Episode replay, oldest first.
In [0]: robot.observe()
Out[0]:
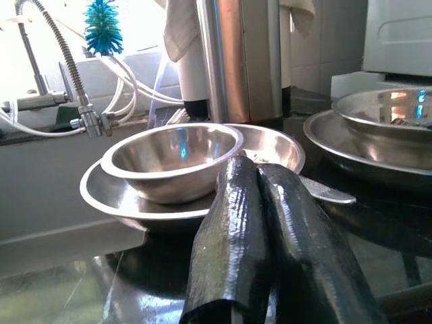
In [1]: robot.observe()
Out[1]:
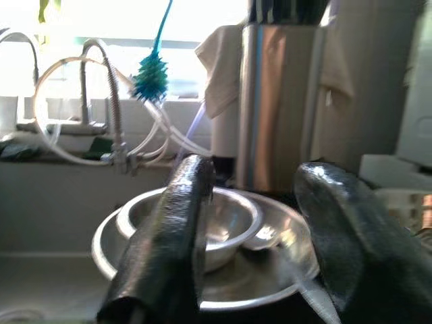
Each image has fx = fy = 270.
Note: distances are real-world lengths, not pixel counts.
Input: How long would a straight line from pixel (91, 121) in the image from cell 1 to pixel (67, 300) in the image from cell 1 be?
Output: Roughly 36.1 cm.
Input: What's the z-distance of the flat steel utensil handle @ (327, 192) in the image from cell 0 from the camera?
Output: 14.4 cm from the camera.
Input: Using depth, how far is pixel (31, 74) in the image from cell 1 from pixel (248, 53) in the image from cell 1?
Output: Somewhere around 46.7 cm.
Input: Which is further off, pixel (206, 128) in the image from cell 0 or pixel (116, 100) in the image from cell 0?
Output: Pixel (116, 100) in the image from cell 0 is further.
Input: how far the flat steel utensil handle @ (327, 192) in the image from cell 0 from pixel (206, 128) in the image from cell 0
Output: The distance is about 15.6 cm.
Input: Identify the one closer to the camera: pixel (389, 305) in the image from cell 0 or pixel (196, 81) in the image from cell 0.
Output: Pixel (389, 305) in the image from cell 0, I think.
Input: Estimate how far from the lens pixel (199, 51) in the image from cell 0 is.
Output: Around 45.6 cm.
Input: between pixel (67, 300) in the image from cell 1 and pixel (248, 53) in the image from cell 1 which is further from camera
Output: Pixel (67, 300) in the image from cell 1 sits farther back.
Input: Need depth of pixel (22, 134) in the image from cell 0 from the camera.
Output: 55.5 cm from the camera.
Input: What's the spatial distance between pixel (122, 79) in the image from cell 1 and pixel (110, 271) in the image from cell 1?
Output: roughly 40.1 cm
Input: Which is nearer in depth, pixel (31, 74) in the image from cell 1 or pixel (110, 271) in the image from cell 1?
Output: Pretty sure it's pixel (110, 271) in the image from cell 1.
